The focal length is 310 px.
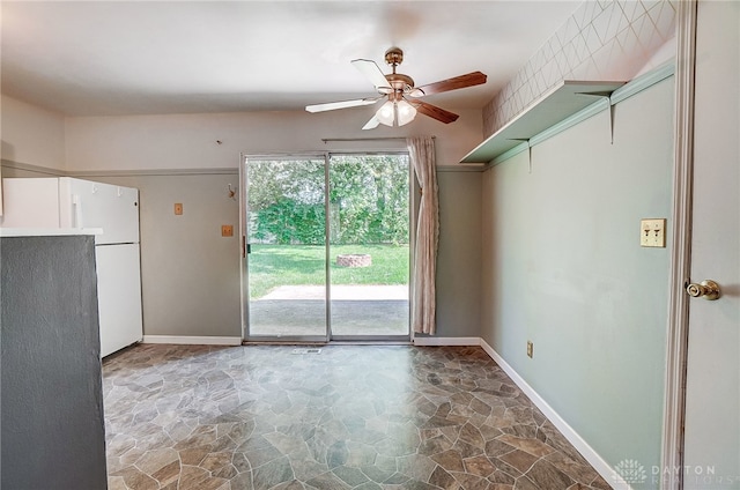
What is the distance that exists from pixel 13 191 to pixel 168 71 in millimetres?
1701

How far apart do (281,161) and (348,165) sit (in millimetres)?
769

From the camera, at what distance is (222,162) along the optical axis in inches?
136

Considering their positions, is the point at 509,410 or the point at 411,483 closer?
the point at 411,483

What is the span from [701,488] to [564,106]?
1.72 meters

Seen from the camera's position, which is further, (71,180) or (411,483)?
(71,180)

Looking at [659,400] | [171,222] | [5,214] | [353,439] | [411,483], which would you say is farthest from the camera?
[171,222]

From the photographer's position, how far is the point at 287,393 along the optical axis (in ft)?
8.07

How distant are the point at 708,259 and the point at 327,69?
252 centimetres

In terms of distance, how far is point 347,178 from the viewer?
3.50 m

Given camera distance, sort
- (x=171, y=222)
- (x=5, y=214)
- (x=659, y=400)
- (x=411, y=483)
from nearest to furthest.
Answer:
1. (x=659, y=400)
2. (x=411, y=483)
3. (x=5, y=214)
4. (x=171, y=222)

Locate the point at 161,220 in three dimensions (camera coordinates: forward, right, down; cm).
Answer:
(350, -239, -28)

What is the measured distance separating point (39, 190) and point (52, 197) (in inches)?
5.0

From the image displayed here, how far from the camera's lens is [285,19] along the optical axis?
1.87 meters

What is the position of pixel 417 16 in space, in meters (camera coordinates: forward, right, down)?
(1.84, 0.29, -1.37)

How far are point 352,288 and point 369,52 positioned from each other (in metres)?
2.38

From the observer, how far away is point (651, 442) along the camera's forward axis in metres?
1.36

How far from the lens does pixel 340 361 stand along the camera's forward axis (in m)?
3.06

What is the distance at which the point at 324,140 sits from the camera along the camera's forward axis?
338 cm

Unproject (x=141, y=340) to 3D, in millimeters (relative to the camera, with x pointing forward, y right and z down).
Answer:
(3547, -2643, 1104)

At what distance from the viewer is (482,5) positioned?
5.74 feet

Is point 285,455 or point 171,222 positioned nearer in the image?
point 285,455

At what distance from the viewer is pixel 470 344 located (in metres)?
3.44
